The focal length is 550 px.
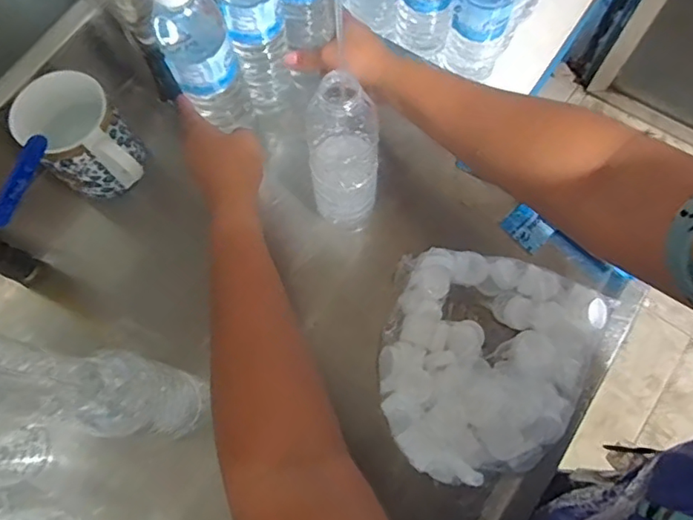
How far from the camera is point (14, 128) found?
0.497 metres

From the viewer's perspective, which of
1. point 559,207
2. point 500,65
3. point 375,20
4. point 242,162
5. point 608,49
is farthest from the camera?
point 608,49

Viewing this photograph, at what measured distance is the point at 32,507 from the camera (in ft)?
1.623

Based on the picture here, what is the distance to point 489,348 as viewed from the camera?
1.744ft

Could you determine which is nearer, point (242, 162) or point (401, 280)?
point (242, 162)

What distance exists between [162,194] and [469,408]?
0.426m

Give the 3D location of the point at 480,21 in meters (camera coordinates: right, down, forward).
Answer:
(0.133, -0.237, 0.544)

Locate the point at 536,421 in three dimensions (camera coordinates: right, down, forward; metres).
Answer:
(0.161, 0.137, 0.464)

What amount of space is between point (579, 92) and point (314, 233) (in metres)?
1.335

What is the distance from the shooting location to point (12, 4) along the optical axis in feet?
1.858

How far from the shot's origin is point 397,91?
490mm

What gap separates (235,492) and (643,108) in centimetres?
162.5

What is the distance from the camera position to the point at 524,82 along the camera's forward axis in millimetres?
1227

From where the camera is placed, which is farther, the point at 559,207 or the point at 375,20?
the point at 375,20

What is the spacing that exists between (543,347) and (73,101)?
1.618 ft

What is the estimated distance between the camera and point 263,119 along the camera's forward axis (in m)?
0.612

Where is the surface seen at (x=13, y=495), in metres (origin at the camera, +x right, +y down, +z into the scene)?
(-0.303, 0.214, 0.496)

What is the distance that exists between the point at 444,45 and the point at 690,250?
0.407 m

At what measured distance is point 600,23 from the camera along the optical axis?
55.97 inches

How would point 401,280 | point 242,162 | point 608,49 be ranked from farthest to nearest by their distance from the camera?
point 608,49, point 401,280, point 242,162

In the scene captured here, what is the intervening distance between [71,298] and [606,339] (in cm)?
58.0

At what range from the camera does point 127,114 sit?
64.8 cm

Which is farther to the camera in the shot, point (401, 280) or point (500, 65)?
point (500, 65)
